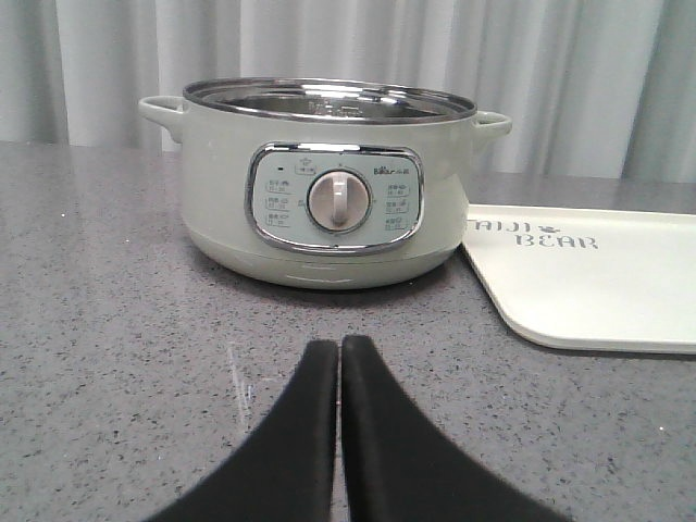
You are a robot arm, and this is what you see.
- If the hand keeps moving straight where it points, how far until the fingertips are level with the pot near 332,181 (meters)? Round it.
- About 0.22 meters
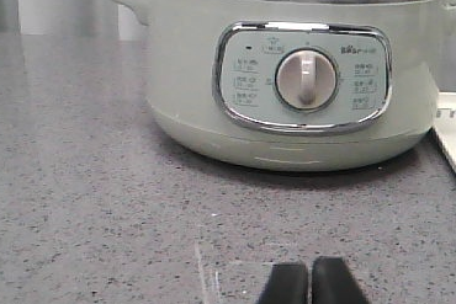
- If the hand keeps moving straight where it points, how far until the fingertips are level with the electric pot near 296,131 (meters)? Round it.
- About 0.28 meters
